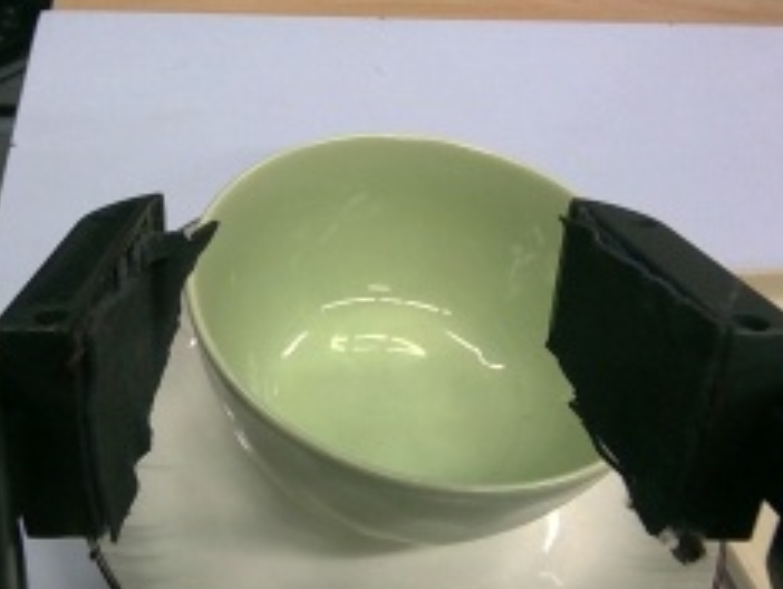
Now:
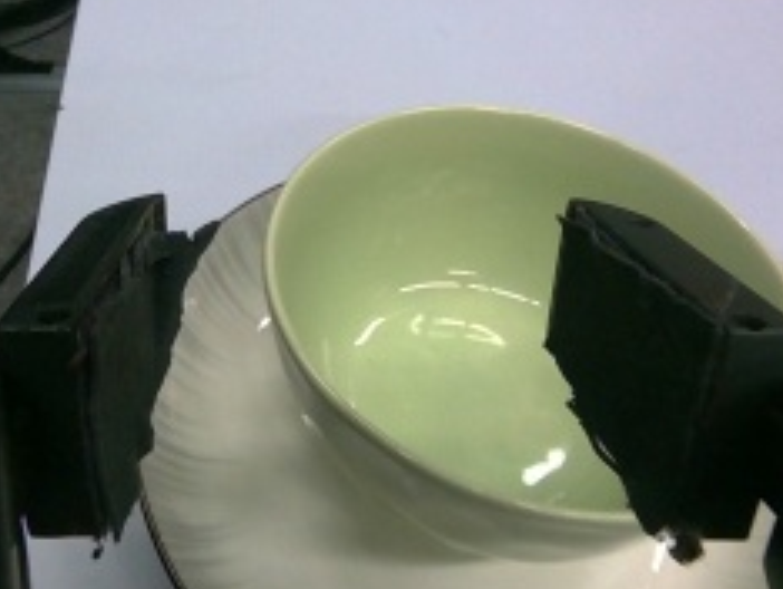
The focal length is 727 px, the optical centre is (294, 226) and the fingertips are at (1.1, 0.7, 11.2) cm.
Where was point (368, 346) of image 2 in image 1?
[293, 358]
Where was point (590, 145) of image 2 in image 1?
[497, 170]
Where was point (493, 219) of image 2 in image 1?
[409, 239]
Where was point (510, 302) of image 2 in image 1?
[429, 315]
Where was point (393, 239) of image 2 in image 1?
[313, 259]
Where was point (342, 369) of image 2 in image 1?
[268, 381]
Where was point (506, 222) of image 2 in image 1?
[422, 241]
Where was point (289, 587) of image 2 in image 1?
[216, 580]
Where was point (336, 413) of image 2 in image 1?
[262, 420]
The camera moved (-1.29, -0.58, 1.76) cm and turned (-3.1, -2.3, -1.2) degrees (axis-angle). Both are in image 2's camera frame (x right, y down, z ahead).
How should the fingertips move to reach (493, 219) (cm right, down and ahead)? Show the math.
In image 1: (409, 239)
Lens distortion: small
With the camera's turn undone = (409, 239) rotated by (3.1, 2.3, 1.2) degrees = (439, 202)
Parallax in x = 439 - 493 = -54 px
Pixels from centre = 439 - 294 = 145 px
Depth = (focal length * move right - pixels from centre * move ahead) / parallax = (727 * (-1.29) - 145 * 1.76) / (-54) = (-937.83 - 255.2) / (-54) = -1193.03 / (-54) = 22.1 cm
Right of the camera = (x - centre x) * depth / focal length = (493 - 294) * 22.1 / 727 = 6.0 cm
Down from the camera = (y - centre y) * depth / focal length = (219 - 226) * 22.1 / 727 = -0.2 cm
Offset = (right, down, depth) - fingertips = (6.0, -0.2, 22.1) - (1.1, 0.7, 11.2) = (4.9, -0.9, 10.9) cm
Between the fingers? no
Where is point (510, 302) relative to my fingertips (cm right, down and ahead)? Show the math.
In image 1: (429, 315)
Lens distortion: small
With the camera's turn undone = (429, 315) rotated by (3.1, 2.3, 1.2) degrees = (457, 279)
Parallax in x = 457 - 510 = -53 px
Pixels from centre = 457 - 294 = 163 px
Depth = (focal length * move right - pixels from centre * move ahead) / parallax = (727 * (-1.29) - 163 * 1.76) / (-53) = (-937.83 - 286.88) / (-53) = -1224.71 / (-53) = 23.1 cm
Right of the camera = (x - centre x) * depth / focal length = (510 - 294) * 23.1 / 727 = 6.9 cm
Down from the camera = (y - centre y) * depth / focal length = (302 - 226) * 23.1 / 727 = 2.4 cm
Offset = (right, down, depth) - fingertips = (6.9, 2.4, 23.1) - (1.1, 0.7, 11.2) = (5.8, 1.7, 11.9) cm
Between the fingers? no
